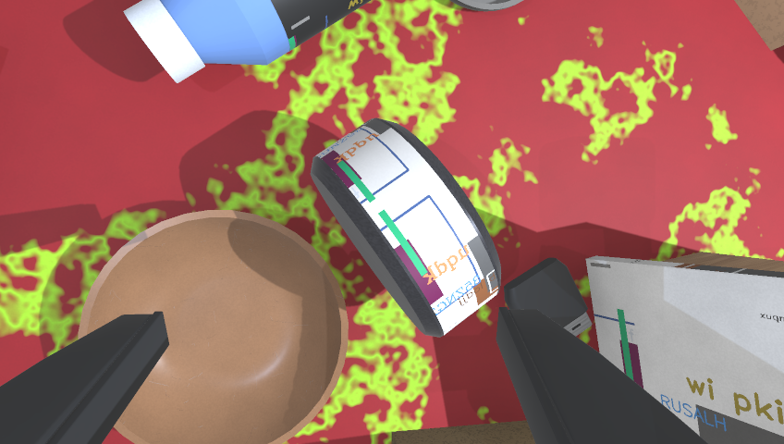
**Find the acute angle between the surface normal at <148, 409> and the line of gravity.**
About 54°.

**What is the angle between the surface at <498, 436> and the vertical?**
About 0°.

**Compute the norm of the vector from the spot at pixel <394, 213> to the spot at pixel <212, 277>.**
About 108 mm.

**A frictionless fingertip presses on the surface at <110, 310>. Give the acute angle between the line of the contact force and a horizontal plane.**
About 34°.

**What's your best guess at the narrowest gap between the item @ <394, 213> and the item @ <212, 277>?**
About 15 mm.

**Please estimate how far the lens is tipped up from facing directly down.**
About 12°.

